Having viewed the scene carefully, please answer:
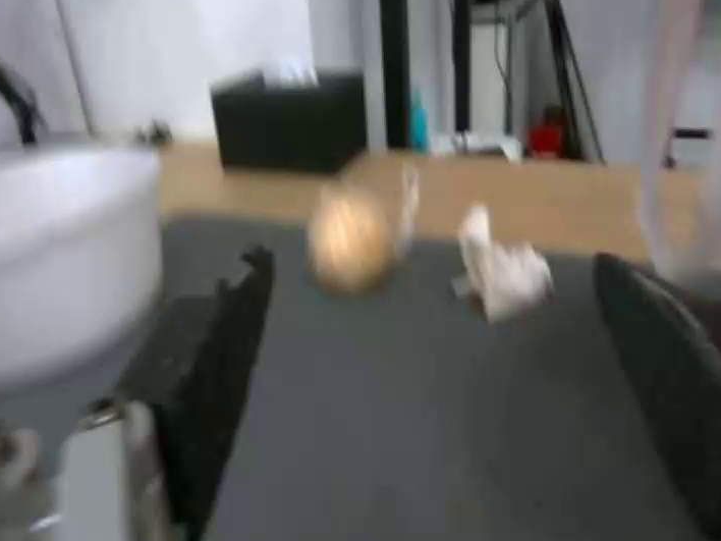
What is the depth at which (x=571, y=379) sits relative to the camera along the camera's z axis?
34.3 centimetres

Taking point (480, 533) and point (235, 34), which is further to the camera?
point (235, 34)

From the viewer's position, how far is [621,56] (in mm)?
2612

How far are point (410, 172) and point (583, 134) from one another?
8.232ft

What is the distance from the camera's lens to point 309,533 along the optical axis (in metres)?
0.28

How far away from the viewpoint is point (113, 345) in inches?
17.76

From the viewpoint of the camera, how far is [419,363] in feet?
1.24

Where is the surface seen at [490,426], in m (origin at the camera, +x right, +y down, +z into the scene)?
(0.087, 0.078, 0.323)

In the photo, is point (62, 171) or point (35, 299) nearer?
point (35, 299)

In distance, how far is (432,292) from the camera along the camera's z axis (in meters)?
0.45

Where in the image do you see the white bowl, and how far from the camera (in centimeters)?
[30,249], 38.0 centimeters

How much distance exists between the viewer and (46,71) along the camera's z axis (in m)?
1.02

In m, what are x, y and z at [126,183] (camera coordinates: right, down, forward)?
(-0.242, -0.068, 0.534)

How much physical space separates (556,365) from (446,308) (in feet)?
0.34

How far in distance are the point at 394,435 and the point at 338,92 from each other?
48.7cm

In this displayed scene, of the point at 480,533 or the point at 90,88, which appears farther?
the point at 90,88

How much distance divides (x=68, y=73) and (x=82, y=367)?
77.8 cm

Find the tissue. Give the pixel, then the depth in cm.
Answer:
(502, 270), 40.9 cm

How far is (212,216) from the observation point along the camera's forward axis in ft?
2.16
